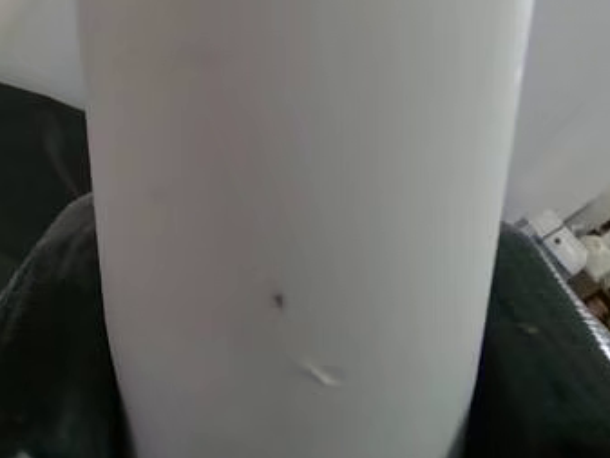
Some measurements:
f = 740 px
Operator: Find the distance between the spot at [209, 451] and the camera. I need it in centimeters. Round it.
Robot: It's roughly 6 cm from the lens.
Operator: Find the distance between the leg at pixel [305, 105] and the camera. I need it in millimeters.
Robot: Maybe 52 mm.
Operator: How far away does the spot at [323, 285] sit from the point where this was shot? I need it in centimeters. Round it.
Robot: Approximately 5 cm.
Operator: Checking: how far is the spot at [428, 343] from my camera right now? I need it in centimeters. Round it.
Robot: Roughly 6 cm.
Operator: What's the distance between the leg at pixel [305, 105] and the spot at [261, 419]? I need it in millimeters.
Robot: Around 25 mm, point to point.
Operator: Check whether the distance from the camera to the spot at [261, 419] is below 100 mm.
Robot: yes
